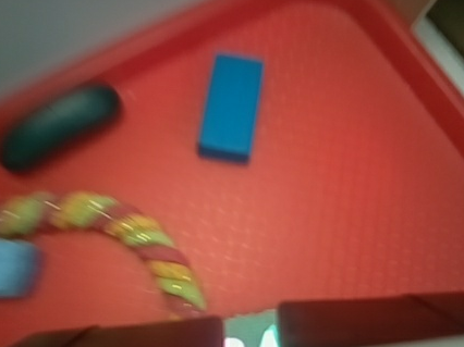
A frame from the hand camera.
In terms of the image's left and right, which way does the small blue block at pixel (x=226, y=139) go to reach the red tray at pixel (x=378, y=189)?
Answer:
right
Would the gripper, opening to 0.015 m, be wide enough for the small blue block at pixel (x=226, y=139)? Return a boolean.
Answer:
false
